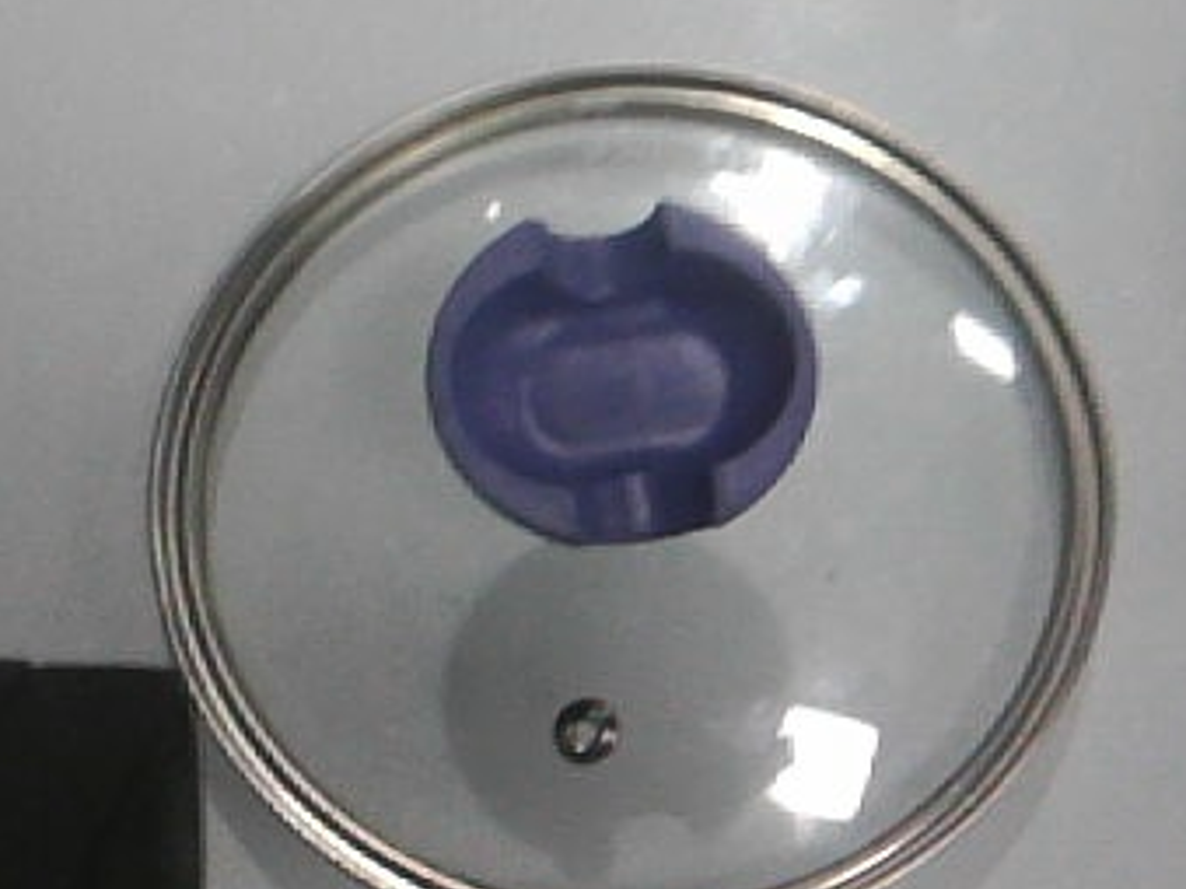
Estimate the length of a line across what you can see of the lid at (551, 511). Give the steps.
Actual size ≈ 17.3 cm
Edges: (152, 511), (1103, 511)
Size in the image = 1103 − 152 = 951 px
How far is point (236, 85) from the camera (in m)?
0.354
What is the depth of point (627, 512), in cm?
26.2
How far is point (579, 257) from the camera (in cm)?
28.1
